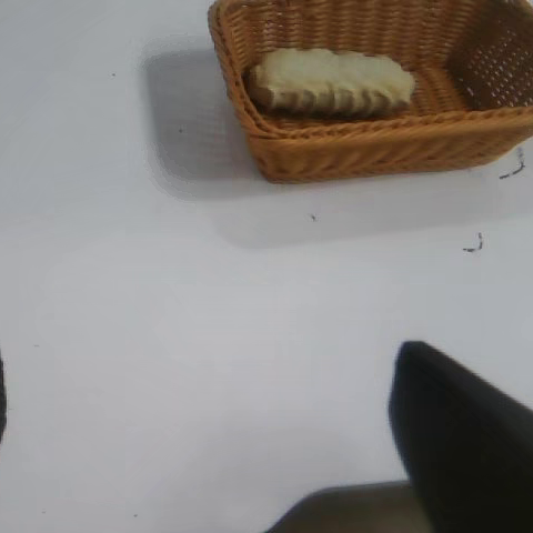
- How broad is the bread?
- 2.1in.
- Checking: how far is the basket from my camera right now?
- 16.1in.
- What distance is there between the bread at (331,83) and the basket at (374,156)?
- 2.9in.
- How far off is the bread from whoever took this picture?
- 17.4in.
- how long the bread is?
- 5.2in.
